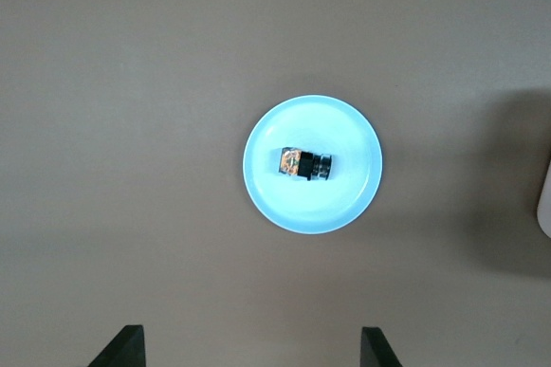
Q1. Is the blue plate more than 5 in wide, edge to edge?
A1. Yes.

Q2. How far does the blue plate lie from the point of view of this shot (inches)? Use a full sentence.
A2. Relative to the camera, the blue plate sits at a depth of 19.4 in.

